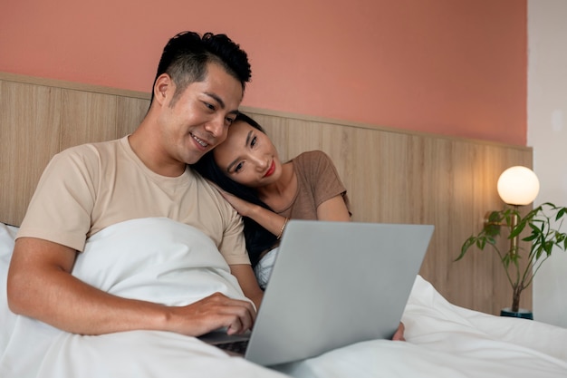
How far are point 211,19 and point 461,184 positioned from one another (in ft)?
4.47

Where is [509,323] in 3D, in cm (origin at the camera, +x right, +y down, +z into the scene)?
(54, 32, 135)

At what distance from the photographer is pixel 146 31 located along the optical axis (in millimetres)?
1769

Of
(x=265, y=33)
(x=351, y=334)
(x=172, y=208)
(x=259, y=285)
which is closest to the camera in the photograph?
(x=351, y=334)

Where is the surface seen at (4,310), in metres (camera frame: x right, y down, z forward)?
(-0.57, 0.25, 1.14)

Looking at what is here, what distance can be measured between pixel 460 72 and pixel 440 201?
2.16ft

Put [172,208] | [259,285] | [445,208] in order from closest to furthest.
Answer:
[172,208], [259,285], [445,208]

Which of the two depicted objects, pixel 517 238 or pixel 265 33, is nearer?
pixel 265 33

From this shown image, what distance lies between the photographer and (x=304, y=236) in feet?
2.70

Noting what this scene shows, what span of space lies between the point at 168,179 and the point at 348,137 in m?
0.95

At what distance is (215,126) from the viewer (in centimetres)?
143

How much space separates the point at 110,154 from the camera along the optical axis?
137cm

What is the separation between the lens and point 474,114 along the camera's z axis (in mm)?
2715

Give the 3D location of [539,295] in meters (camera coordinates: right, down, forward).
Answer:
(1.28, 0.54, 2.80)

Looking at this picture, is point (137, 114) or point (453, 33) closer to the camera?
point (137, 114)

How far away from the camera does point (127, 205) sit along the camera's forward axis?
1.31 meters

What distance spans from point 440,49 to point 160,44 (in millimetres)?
1406

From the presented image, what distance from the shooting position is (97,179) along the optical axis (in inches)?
50.6

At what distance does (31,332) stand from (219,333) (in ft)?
1.24

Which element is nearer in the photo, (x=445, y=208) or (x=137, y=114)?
(x=137, y=114)

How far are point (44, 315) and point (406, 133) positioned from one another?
1.71 m

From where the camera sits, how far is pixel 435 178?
8.08ft

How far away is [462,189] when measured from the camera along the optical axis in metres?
2.56
